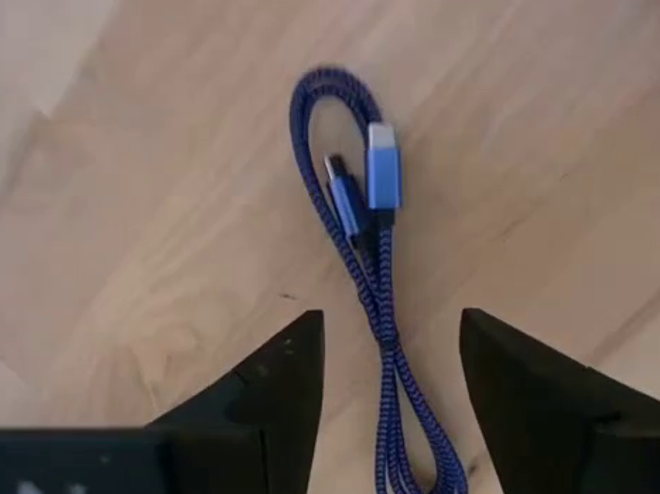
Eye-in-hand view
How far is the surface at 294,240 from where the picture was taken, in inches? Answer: Approx. 6.1in
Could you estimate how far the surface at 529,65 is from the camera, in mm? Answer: Approx. 134mm
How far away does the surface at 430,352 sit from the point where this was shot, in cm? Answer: Approx. 15.7cm
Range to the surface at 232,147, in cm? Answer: Approx. 15.1cm
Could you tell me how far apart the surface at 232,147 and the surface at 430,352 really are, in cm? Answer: Approx. 9.6cm
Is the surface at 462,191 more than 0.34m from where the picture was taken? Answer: No
